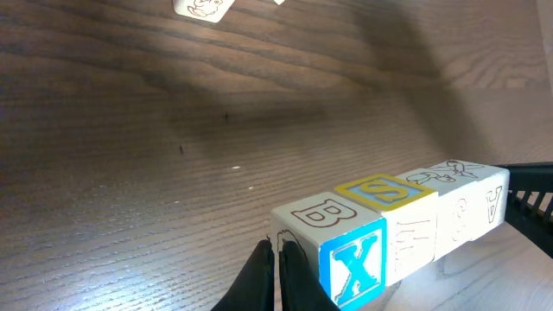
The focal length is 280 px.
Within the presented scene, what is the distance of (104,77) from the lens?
153mm

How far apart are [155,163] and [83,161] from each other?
35 millimetres

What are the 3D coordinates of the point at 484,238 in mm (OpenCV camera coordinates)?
(286, 115, 386)

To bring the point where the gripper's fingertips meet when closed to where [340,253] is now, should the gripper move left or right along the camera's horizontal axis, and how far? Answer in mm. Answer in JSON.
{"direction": "right", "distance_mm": 20}

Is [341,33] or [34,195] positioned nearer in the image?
[34,195]

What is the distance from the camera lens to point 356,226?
91mm

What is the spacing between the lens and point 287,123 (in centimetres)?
21.8

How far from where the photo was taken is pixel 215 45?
190 millimetres

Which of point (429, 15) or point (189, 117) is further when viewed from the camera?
point (429, 15)

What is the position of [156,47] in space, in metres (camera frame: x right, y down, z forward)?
(-0.074, -0.066, 0.169)

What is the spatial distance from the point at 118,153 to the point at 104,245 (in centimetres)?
4.9

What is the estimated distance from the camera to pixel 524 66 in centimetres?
54.6

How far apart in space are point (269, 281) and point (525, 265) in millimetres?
589

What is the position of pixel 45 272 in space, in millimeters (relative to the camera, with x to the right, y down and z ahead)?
(-111, 56, 132)

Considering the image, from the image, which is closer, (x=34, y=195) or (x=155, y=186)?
(x=34, y=195)

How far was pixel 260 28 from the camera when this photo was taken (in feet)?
0.694

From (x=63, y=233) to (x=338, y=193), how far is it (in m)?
0.135

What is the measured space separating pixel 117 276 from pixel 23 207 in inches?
2.16

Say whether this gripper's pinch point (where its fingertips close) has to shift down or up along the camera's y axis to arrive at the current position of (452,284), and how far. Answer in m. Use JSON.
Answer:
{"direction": "down", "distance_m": 0.120}

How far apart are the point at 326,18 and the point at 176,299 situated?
248 millimetres

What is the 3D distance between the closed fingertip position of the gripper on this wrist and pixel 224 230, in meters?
0.095

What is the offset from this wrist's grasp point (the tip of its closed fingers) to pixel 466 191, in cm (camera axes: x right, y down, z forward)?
(8.5, -1.8, 3.0)

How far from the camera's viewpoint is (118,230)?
0.150 metres

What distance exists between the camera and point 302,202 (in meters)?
0.109

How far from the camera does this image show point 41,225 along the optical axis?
13.3 cm

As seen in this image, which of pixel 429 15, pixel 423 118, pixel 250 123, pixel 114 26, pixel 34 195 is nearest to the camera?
pixel 34 195

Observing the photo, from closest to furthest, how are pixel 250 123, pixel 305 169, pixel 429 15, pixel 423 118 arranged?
pixel 250 123, pixel 305 169, pixel 423 118, pixel 429 15
